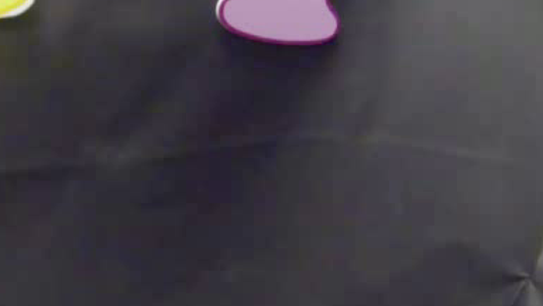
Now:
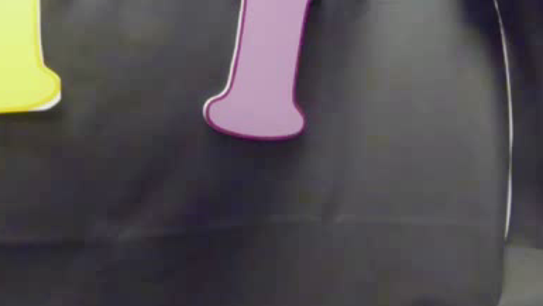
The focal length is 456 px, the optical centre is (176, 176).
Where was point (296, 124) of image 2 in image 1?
[328, 28]
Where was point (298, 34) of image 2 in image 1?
out of view
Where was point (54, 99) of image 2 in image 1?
[26, 1]
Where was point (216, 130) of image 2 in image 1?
[231, 32]
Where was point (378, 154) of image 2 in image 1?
[422, 71]
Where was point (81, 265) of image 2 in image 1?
[70, 196]
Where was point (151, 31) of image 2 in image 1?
out of view
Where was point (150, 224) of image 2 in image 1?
[150, 146]
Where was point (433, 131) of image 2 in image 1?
[486, 52]
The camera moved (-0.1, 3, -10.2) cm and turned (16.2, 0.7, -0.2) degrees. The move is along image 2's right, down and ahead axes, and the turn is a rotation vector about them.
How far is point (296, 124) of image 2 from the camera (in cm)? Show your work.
In image 1: (328, 28)
Lens distortion: too large to triangulate
Depth by eye ≈ 59.4 cm
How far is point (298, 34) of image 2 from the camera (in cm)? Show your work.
In image 1: out of view, so can't triangulate
Depth by eye ≈ 57.6 cm
